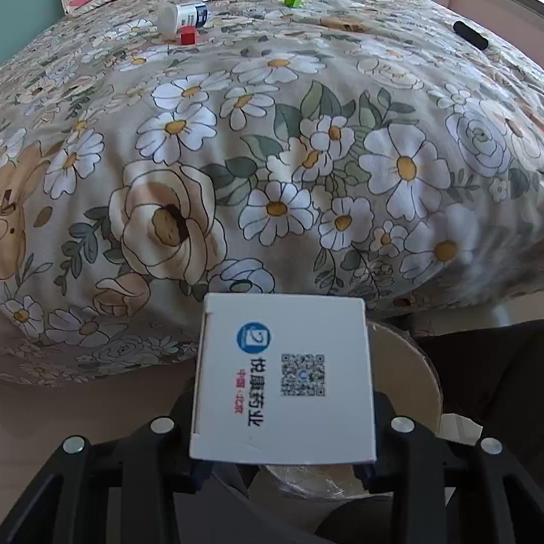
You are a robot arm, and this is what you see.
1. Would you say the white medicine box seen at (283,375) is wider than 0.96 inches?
Yes.
